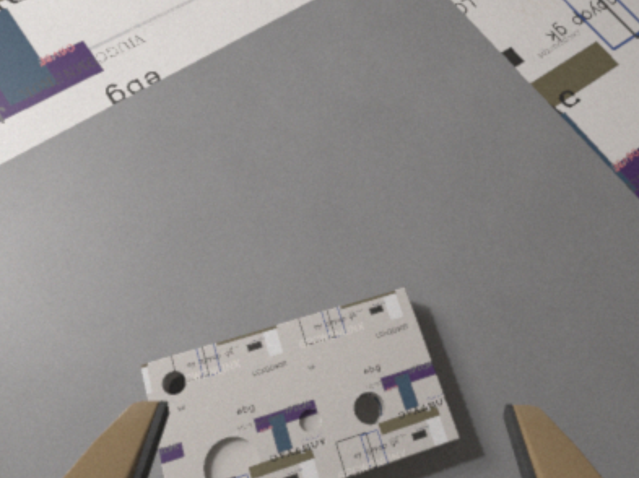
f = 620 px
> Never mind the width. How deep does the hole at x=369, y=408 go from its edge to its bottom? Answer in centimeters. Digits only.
1.8
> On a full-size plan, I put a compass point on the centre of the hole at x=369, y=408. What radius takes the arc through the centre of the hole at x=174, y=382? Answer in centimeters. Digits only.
9.3
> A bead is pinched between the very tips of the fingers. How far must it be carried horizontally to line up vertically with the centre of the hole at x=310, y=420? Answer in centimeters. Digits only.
0.6
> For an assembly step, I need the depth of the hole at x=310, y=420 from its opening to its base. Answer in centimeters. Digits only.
0.4
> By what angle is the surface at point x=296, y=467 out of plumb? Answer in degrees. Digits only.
90
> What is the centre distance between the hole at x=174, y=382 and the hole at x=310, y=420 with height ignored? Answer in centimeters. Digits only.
6.7
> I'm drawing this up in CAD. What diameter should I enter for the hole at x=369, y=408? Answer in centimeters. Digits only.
1.5
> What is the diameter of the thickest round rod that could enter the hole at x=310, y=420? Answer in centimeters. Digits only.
1.1
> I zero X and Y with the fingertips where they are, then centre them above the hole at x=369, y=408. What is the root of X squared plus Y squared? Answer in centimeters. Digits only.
3.0
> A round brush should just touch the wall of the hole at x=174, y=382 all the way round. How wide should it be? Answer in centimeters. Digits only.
1.1
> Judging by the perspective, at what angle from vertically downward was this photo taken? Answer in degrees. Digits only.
20
